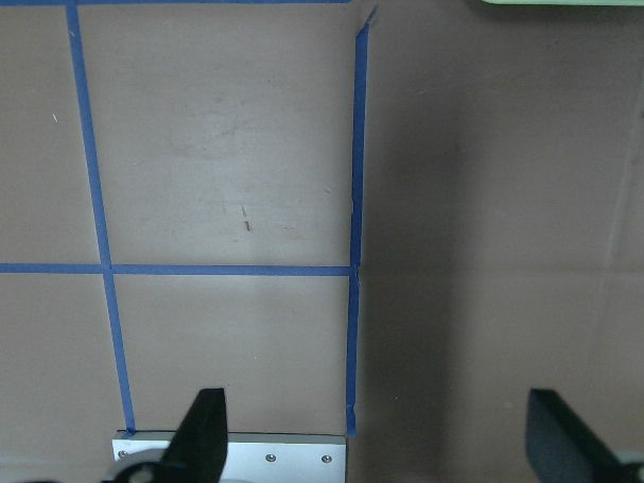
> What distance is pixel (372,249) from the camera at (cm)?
around 47.7 centimeters
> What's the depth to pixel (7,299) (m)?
around 0.510 meters
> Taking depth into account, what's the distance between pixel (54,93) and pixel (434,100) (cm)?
around 33.3 centimeters
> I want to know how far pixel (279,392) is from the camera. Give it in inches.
around 21.1 inches
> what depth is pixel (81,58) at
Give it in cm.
around 42.8 centimeters
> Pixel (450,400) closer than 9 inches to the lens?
no
